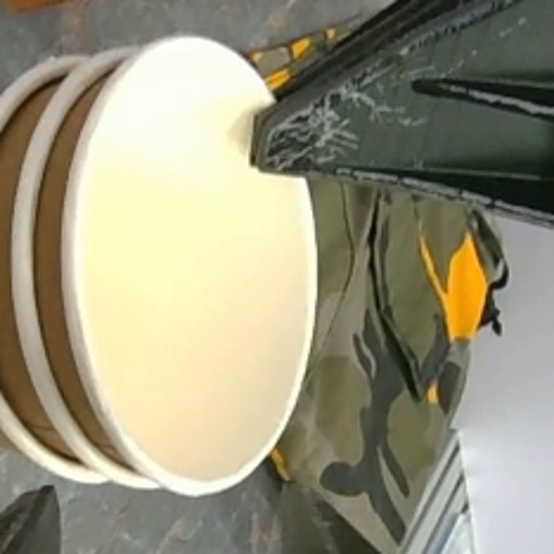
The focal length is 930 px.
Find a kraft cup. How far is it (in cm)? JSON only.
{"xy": [176, 254], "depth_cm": 19.4}
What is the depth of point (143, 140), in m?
0.181
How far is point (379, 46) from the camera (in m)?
0.187
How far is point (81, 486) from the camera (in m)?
0.359
